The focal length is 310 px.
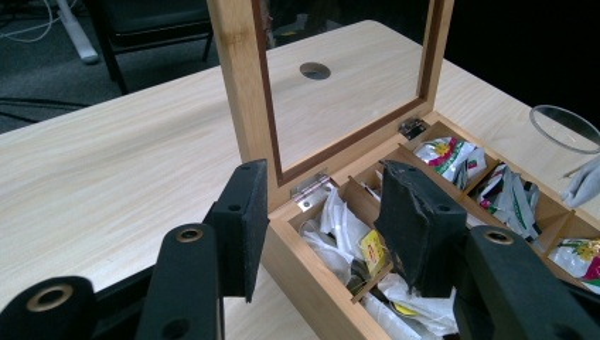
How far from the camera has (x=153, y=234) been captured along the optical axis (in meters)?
0.277

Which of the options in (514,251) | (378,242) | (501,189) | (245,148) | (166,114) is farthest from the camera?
(166,114)

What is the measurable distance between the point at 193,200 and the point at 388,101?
0.210 m

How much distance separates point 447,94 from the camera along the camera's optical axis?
0.489 metres

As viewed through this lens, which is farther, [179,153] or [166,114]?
[166,114]

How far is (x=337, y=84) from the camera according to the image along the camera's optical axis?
0.229 meters

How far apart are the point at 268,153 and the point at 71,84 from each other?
1502 millimetres

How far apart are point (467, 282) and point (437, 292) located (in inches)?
0.44

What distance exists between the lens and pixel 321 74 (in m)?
0.216

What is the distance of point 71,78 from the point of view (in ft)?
4.334

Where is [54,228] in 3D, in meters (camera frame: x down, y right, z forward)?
(0.051, -0.216, 0.267)

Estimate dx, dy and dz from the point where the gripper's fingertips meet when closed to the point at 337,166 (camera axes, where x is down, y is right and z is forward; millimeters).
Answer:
(-11, 21, 140)

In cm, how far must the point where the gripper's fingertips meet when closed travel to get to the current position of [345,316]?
10.8

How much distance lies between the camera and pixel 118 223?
279 millimetres

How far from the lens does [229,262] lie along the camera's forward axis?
75mm

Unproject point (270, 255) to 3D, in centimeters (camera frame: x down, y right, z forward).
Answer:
(6.7, -2.3, 24.2)

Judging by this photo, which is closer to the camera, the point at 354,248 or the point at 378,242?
the point at 354,248

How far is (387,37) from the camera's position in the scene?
0.805ft

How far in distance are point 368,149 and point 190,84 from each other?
277mm

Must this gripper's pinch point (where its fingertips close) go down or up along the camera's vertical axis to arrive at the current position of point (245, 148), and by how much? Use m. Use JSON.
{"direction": "up", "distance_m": 0.021}

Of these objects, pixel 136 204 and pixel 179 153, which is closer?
pixel 136 204

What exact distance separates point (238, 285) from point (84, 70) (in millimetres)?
1672

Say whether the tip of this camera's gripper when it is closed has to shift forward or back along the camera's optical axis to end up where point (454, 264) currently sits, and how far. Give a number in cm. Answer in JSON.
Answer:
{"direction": "back", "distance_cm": 3.8}

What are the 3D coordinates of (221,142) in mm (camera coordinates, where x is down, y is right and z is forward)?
(-32, -92, 359)

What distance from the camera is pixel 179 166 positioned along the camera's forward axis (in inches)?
12.95

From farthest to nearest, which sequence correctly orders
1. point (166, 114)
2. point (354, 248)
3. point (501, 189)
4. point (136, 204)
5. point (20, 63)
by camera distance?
point (20, 63), point (166, 114), point (136, 204), point (501, 189), point (354, 248)

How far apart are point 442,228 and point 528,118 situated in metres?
0.318
